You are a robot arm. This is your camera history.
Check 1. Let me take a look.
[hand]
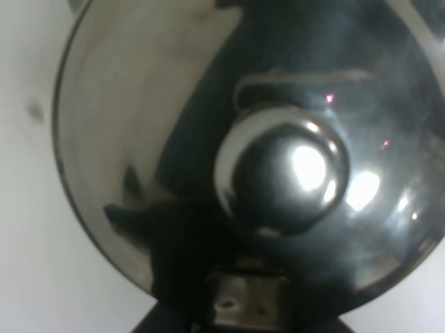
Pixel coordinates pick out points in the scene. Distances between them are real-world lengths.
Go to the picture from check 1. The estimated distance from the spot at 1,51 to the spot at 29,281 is 5.9 inches.
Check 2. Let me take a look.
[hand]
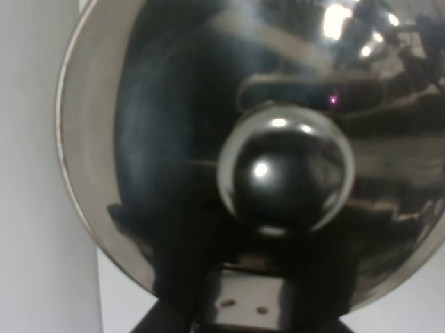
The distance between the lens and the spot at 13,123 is 11.8 inches.
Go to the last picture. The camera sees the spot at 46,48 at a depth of 11.7 inches.
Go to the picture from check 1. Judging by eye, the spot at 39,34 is 10.1 inches from the camera.
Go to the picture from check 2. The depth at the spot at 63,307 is 14.8 inches.
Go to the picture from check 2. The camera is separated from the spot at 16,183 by 12.3 inches.
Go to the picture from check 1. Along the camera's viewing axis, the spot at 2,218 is 11.0 inches out.
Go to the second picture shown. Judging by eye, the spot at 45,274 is 14.0 inches from the camera.
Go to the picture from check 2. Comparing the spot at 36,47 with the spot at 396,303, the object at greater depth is the spot at 36,47.
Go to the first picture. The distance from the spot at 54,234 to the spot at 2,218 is 1.4 inches.
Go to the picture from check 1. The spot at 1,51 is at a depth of 10.3 inches.
